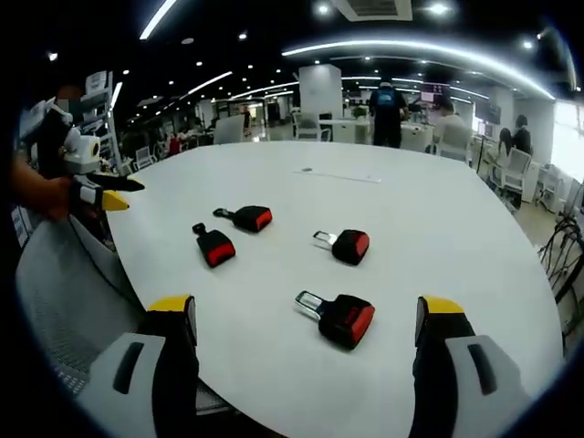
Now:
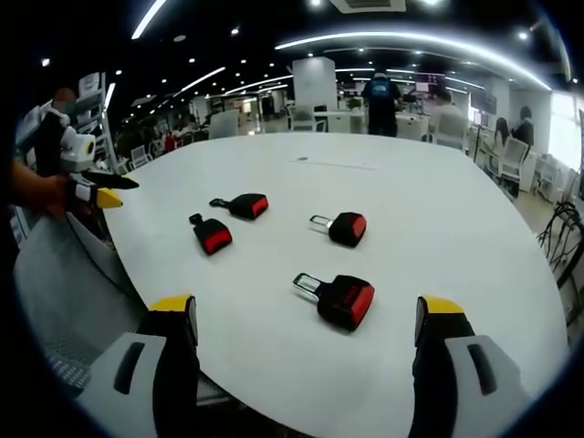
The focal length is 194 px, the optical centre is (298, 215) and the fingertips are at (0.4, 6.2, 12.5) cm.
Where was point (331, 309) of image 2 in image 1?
[332, 328]
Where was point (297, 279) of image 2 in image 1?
[300, 297]
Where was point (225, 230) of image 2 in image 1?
[229, 243]
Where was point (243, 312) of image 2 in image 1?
[245, 326]
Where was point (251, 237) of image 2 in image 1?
[254, 251]
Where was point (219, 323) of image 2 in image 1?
[221, 334]
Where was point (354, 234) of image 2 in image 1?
[357, 253]
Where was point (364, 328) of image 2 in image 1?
[363, 345]
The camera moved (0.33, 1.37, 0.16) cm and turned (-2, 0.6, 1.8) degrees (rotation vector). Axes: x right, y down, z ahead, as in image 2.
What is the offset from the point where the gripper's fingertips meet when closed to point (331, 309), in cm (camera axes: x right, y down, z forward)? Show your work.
Same point in image 1: (332, 328)
Lens distortion: too large to triangulate
Depth by eye: about 17.0 cm
Right of the camera: about 3.3 cm
Down from the camera: about 9.2 cm
Offset = (right, down, depth) - fingertips = (3.3, 9.2, 17.0) - (0.4, 6.2, 12.5) = (2.9, 3.0, 4.5) cm
Would the fingertips close on that exact spot? no
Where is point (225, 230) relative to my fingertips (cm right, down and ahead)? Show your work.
Same point in image 1: (229, 243)
Lens distortion: small
Corrected for the turn = (229, 243) rotated by (2, -0.6, -1.8) degrees = (228, 238)
Disparity in y = 238 - 230 = 8 px, too small to triangulate
Depth by eye: about 29.5 cm
Right of the camera: about -11.6 cm
Down from the camera: about 2.4 cm
Offset = (right, down, depth) - fingertips = (-11.6, 2.4, 29.5) - (0.4, 6.2, 12.5) = (-12.0, -3.8, 17.0) cm
Would the fingertips close on that exact spot? no
